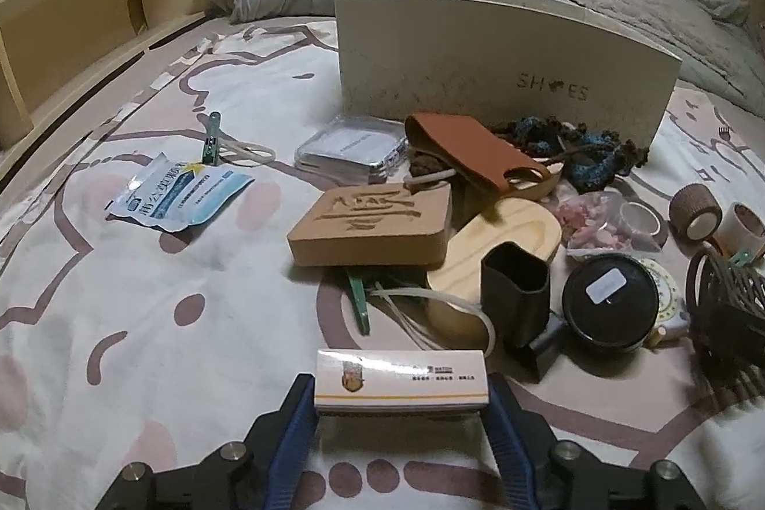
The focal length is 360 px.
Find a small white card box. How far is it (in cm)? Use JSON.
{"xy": [400, 379], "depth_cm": 10.7}
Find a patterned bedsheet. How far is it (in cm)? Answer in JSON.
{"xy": [111, 330], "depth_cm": 13.5}
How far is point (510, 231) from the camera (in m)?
0.172
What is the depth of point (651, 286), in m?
0.134
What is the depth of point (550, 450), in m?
0.074
